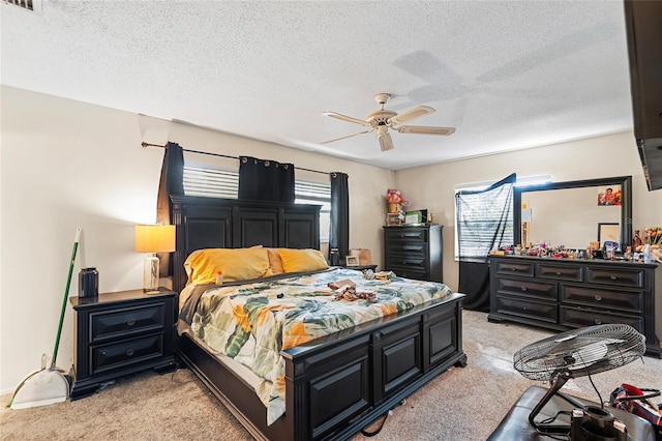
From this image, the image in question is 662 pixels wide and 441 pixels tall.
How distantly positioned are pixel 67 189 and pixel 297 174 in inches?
106

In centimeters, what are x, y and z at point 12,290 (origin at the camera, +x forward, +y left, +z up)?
(265, 264, -58)

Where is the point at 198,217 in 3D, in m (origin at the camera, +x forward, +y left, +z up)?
(3.49, 1.45, 0.03)

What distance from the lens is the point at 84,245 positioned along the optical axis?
2.99 m

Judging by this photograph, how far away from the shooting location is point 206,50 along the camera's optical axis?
2.15m

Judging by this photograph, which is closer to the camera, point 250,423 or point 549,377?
point 549,377

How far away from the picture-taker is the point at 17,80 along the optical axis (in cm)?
257

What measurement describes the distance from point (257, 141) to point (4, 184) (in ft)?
8.14

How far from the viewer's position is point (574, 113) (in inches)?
130

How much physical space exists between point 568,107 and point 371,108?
1.92 m

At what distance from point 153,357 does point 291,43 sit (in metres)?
2.85

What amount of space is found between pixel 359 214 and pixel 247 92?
333 cm

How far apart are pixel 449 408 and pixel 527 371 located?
1246 millimetres

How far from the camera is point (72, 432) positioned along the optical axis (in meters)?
2.11

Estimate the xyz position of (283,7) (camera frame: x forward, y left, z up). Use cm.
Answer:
(174, 26, 116)

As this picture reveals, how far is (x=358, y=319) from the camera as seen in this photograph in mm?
2178

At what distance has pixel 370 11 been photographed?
177 cm

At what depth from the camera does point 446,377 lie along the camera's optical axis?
110 inches

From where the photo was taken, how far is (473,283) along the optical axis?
5133mm

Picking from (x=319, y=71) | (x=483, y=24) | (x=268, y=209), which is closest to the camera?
(x=483, y=24)

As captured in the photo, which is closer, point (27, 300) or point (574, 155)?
point (27, 300)

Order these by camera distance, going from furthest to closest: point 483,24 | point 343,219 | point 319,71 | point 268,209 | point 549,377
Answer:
point 343,219 → point 268,209 → point 319,71 → point 483,24 → point 549,377
